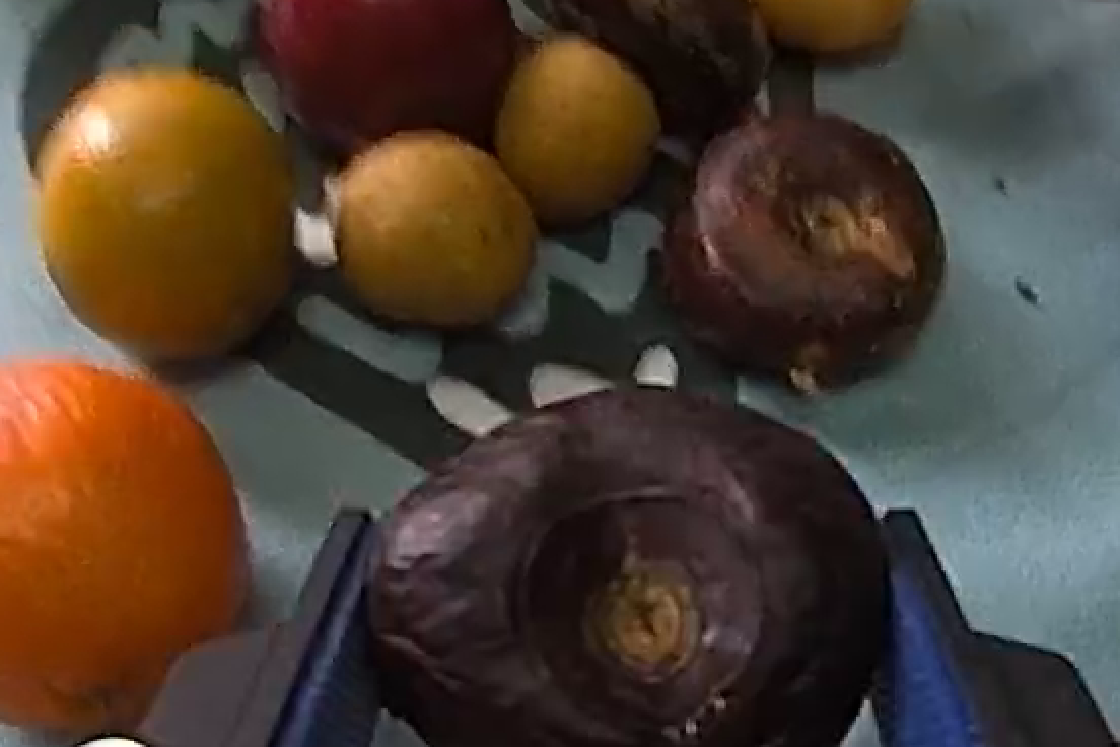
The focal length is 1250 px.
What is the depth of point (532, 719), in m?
0.09
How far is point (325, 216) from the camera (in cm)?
19.2
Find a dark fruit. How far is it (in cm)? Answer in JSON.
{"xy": [638, 612], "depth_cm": 9.9}
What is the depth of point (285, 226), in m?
0.17
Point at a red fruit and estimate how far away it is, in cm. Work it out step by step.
Pixel: (378, 25)
Edge pixels: (259, 37), (512, 18)
Size in pixels = sqrt((512 - 259)^2 + (37 - 18)^2) = 254 px
Real size: about 3.9 cm
Depth = focal length * real size / size in pixels = 1250 * 3.9 / 254 = 19.2 cm
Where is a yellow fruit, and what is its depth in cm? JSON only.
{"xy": [165, 189], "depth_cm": 15.4}
